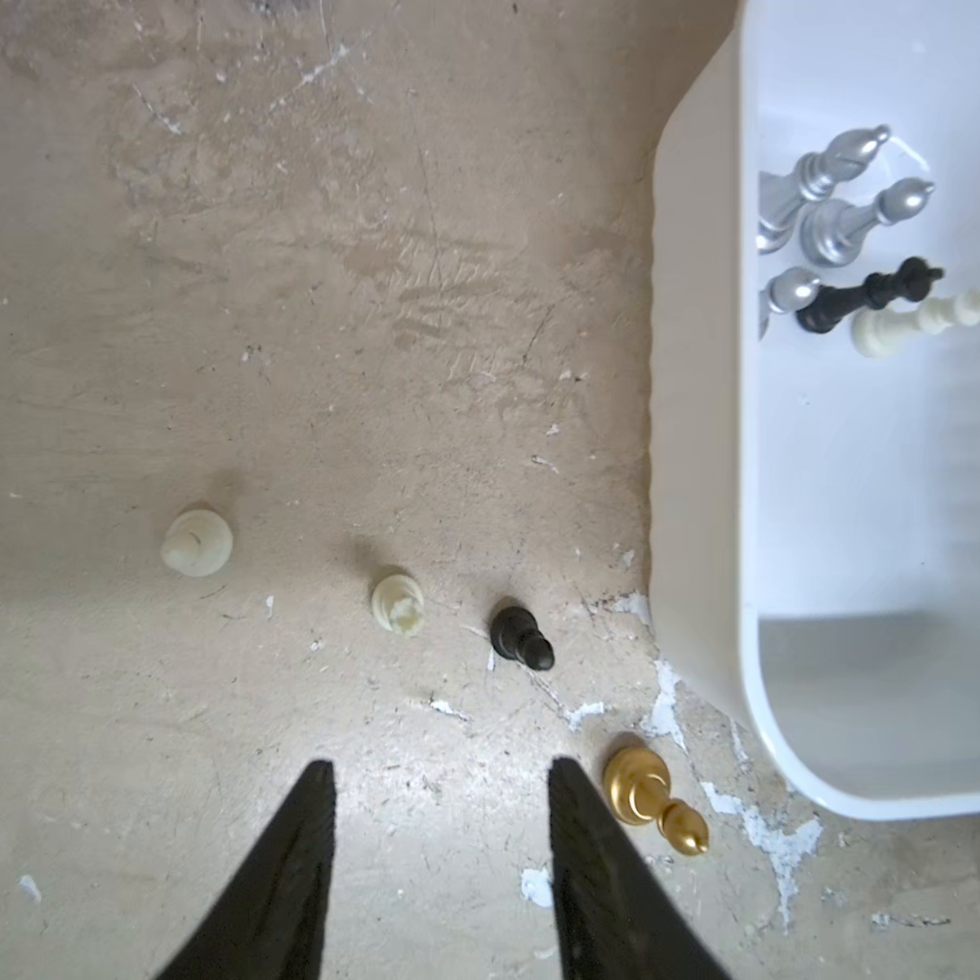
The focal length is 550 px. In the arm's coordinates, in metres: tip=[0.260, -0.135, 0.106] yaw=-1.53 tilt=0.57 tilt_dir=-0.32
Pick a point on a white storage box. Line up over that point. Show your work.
White storage box: pixel (942, 552)
Going straight down, the gripper lands at: (387, 656)
Offset right in the image ≈ 0.234 m
Offset up in the image ≈ 0.029 m
Image right, in the arm's axes = (cos(yaw), sin(yaw)) = (cos(-1.53), sin(-1.53)) = (0.041, -0.999)
Image up, in the arm's axes = (-sin(yaw), cos(yaw)) = (0.999, 0.041)
Move = offset right × image right + offset up × image up = 0.234 × (0.041, -0.999) + 0.029 × (0.999, 0.041) = (0.039, -0.233) m
New position = tip + move = (0.260, -0.135) + (0.039, -0.233) = (0.299, -0.368) m
Length of the move = √(0.039² + (-0.233)²) = 0.236 m
Lined up before moving (within 0.02 m)? 0.236 ≥ 0.02, so no
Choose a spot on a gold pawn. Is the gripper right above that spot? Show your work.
Gold pawn: pixel (655, 799)
Going straight down, the gripper lands at: (387, 656)
Offset right in the image ≈ 0.091 m
Offset up in the image ≈ -0.048 m
Image right, in the arm's axes = (cos(yaw), sin(yaw)) = (cos(-1.53), sin(-1.53)) = (0.041, -0.999)
Image up, in the arm's axes = (-sin(yaw), cos(yaw)) = (0.999, 0.041)
Move = offset right × image right + offset up × image up = 0.091 × (0.041, -0.999) + (-0.048) × (0.999, 0.041) = (-0.044, -0.093) m
New position = tip + move = (0.260, -0.135) + (-0.044, -0.093) = (0.216, -0.228) m
Length of the move = √((-0.044)² + (-0.093)²) = 0.103 m
Lined up (within 0.02 m)? 0.103 ≥ 0.02, so no
